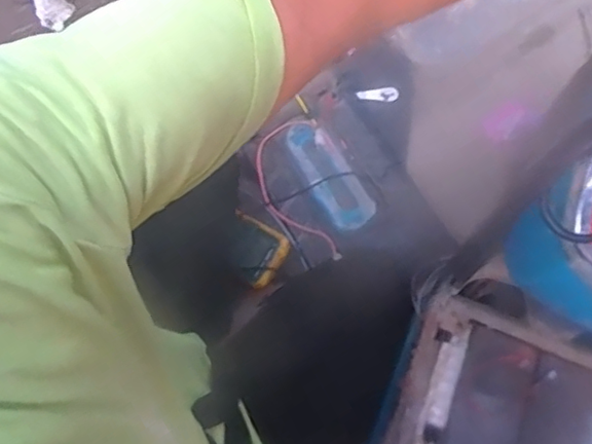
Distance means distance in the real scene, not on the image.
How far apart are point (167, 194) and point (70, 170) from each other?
0.06m

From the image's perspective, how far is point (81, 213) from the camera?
0.784 ft

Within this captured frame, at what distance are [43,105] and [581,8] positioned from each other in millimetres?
1273

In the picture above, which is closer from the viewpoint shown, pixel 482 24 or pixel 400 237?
pixel 400 237

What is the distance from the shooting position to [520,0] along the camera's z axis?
1211 millimetres

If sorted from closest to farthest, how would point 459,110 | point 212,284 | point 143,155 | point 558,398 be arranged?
point 143,155 → point 558,398 → point 212,284 → point 459,110

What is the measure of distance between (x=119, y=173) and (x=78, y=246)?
1.34 inches

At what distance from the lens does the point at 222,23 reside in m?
0.25

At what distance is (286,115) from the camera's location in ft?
3.55

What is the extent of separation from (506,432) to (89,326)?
1.775 ft

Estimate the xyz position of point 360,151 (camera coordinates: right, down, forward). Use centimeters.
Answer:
(11.5, -12.6, 108.0)

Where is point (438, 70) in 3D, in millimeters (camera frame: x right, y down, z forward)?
(278, -296, 1176)

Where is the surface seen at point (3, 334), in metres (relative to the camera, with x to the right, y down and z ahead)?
(-0.105, 0.040, 0.216)

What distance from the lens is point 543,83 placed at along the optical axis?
1.19 metres

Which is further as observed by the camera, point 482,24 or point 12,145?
point 482,24

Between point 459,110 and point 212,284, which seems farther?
point 459,110

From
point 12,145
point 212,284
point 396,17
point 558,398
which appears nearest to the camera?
point 12,145

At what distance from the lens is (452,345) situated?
704mm

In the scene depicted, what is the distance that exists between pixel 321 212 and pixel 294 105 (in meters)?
0.21

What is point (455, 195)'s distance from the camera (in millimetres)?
1035

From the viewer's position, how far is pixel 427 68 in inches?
46.18

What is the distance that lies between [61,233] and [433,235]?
85.1 cm

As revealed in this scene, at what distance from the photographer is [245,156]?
1037 mm
